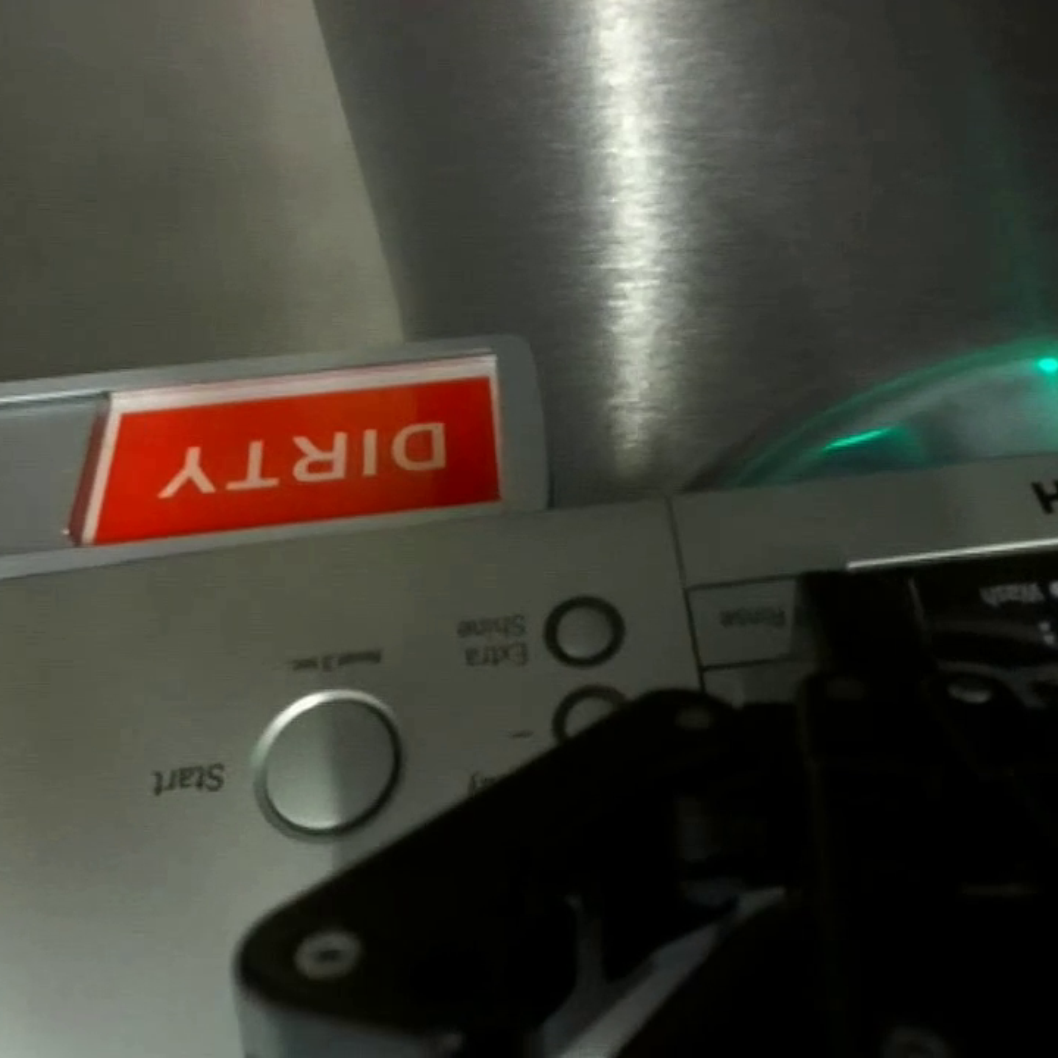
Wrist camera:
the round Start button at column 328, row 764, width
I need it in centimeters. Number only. 2.3
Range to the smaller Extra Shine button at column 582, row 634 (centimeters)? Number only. 17.8
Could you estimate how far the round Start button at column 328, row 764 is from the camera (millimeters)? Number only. 167
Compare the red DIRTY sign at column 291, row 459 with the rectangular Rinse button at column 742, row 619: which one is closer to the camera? rectangular Rinse button
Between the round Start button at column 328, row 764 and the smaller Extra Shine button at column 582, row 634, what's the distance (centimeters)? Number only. 4.5
